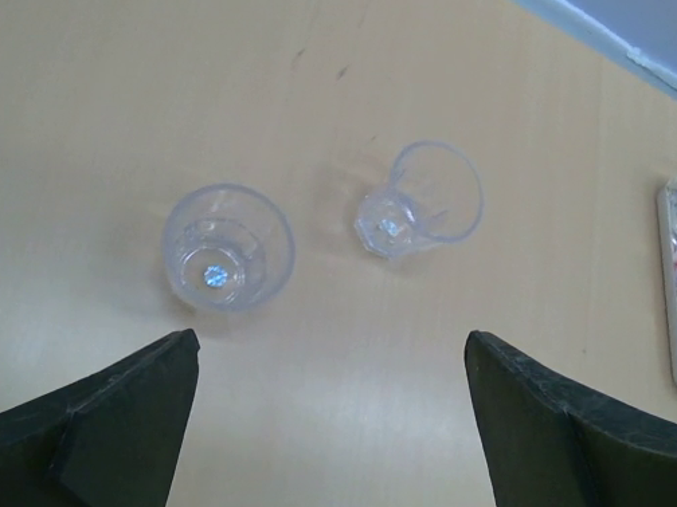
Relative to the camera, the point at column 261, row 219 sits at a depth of 13 inches.
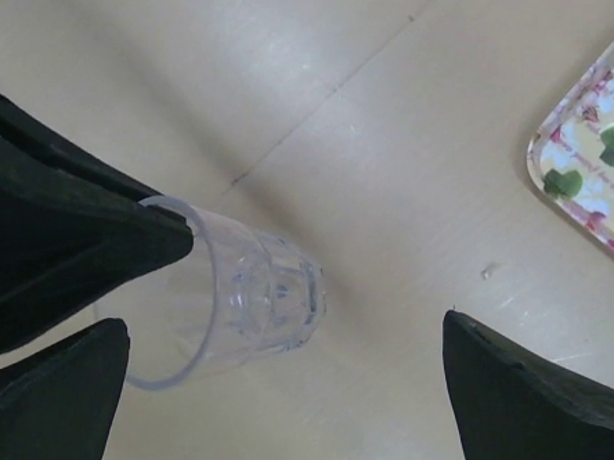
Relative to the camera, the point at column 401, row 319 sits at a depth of 13 inches.
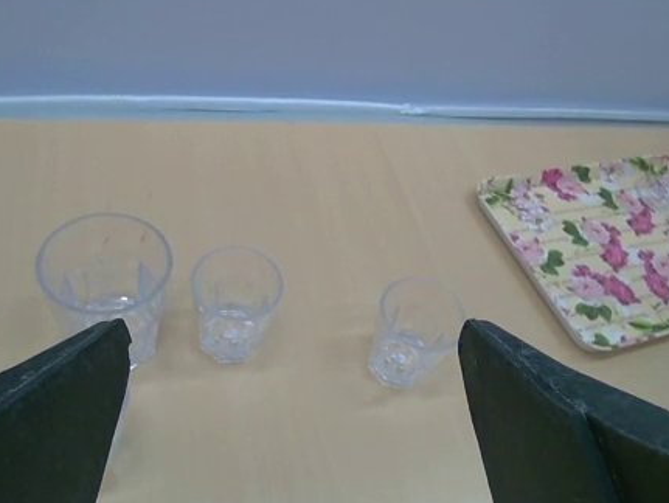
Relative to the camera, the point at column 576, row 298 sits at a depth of 22 inches.
